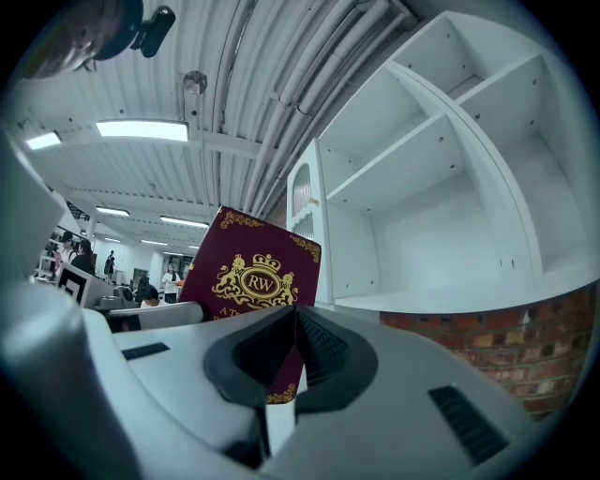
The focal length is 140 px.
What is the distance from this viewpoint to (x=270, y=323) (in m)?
0.078

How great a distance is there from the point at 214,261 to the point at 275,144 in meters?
1.848

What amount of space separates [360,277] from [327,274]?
138 mm

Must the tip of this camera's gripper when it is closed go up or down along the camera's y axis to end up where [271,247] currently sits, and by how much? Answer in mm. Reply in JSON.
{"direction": "up", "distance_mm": 42}

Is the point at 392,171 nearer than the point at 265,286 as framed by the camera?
No

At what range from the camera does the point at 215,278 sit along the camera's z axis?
5.36 inches

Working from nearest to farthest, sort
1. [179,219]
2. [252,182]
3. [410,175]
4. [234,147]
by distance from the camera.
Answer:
[410,175]
[234,147]
[252,182]
[179,219]

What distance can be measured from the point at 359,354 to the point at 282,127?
1819 mm

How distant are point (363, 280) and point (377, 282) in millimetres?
83

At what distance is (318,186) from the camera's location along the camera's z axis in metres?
0.473

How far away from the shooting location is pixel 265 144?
117.9 cm

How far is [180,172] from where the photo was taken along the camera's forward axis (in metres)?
1.812

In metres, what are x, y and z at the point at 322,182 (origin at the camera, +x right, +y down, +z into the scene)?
(0.080, -0.196, 0.475)

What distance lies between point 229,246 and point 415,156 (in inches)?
16.15

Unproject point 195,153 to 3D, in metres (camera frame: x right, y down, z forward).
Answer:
(-1.442, -1.178, 1.528)

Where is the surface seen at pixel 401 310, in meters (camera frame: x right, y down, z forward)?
(0.180, 0.128, 0.201)

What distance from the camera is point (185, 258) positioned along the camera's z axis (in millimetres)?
3792

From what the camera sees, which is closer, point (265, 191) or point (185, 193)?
point (265, 191)

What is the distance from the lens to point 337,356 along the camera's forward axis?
6.0 cm

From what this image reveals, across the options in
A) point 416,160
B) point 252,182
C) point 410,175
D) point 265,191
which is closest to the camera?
point 416,160

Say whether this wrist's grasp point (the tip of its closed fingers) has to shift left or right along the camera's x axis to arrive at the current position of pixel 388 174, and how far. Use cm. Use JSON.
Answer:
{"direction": "right", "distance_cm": 24.1}

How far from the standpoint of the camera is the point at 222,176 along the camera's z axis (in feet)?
6.863

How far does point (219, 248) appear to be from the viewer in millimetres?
148

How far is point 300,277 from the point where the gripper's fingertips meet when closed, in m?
0.064

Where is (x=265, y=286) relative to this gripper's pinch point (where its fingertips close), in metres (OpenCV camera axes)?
(-0.031, 0.001, 0.045)

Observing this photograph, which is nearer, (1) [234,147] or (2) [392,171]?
(2) [392,171]

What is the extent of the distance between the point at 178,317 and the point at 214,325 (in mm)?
77
